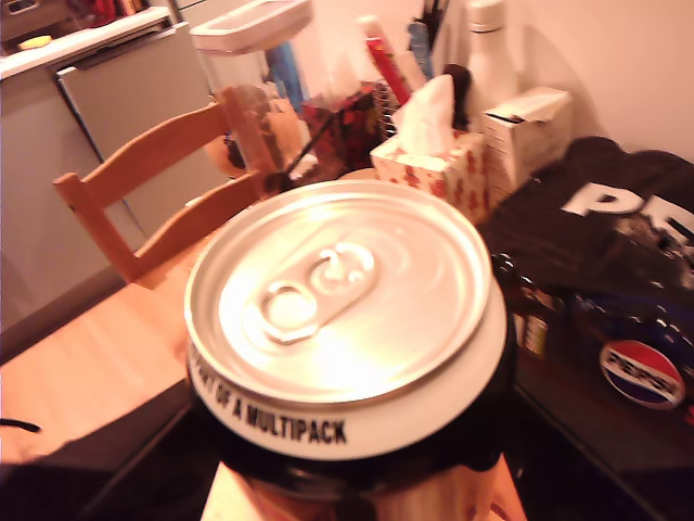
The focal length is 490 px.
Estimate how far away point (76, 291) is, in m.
1.847
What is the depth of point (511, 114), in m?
0.582
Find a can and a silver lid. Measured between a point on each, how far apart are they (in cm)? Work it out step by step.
Can: pixel (352, 352), depth ≈ 7.0 cm
Silver lid: pixel (338, 290), depth ≈ 7.9 cm
Offset in the image plane ≈ 0.9 cm
Depth offset = 7.9 − 7.0 = 0.9 cm
Straight-line distance = √(offset in the image plane² + depth offset²) = √(0.9² + 0.9²) = 1.3 cm
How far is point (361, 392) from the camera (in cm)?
6.6
